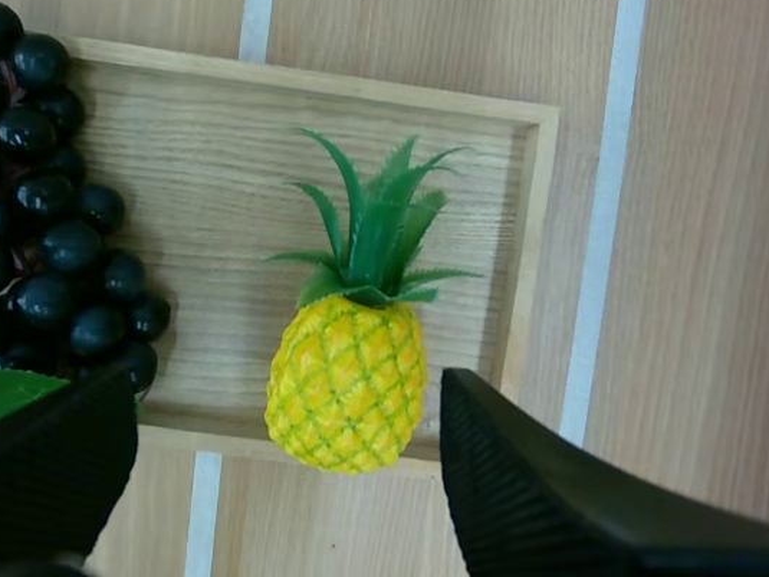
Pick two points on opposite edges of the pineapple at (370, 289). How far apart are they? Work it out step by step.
True span ≈ 10.7 cm
Opposite edges: (358, 472), (379, 173)
Span in pixels = √((379 - 358)² + (472 - 173)²) = 300 px
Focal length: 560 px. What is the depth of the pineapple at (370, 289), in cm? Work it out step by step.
Distance from the camera = focal length × true span / span in pixels = 560 × 10.7 / 300 = 20.0 cm
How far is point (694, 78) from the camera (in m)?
0.246
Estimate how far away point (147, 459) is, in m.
0.255
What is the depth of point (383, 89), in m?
0.222
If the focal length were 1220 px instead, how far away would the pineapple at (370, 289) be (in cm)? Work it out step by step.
Distance from the camera = focal length × true span / span in pixels = 1220 × 10.7 / 300 = 43.5 cm
